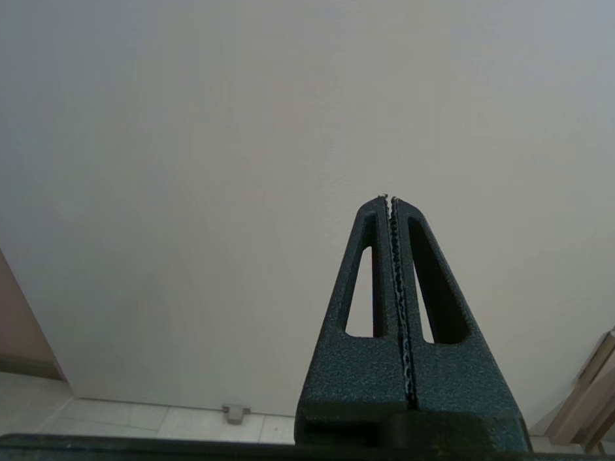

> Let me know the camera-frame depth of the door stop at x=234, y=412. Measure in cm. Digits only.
79.2
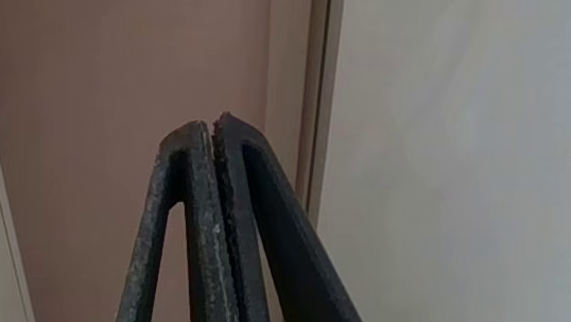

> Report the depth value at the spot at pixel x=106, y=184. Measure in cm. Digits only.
69.4
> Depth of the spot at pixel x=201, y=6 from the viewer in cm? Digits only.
60.3
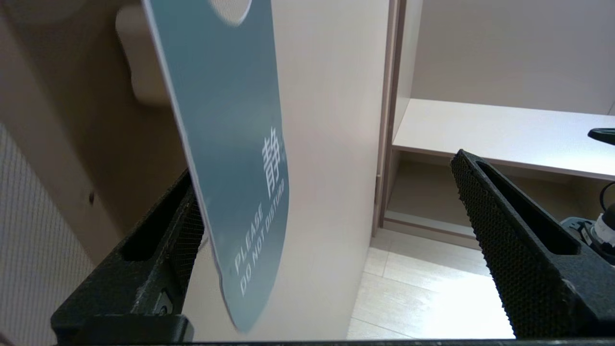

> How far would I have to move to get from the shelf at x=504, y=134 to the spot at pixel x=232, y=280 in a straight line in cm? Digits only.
135.2
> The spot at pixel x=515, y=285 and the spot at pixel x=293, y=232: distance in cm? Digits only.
33.5
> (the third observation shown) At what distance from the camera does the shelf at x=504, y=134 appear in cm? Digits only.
118.9
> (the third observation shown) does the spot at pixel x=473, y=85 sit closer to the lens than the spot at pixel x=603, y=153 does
No
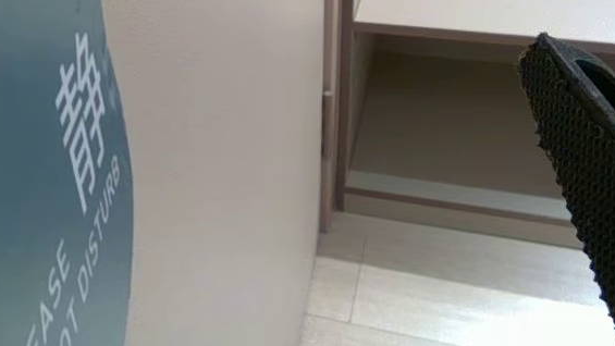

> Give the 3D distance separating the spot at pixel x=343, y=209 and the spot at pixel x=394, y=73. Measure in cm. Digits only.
40.8
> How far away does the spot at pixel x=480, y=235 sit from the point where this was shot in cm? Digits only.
139.5
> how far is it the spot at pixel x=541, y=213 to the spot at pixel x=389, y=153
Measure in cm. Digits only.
29.5
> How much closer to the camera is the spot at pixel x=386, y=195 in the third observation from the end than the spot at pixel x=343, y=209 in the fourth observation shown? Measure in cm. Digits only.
73.0
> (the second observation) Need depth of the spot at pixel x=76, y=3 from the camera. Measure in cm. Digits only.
58.5
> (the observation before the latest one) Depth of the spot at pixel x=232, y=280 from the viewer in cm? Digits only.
10.4
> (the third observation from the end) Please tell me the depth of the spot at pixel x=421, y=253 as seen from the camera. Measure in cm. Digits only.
70.3
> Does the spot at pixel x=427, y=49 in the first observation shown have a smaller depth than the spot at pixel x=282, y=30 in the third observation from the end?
Yes
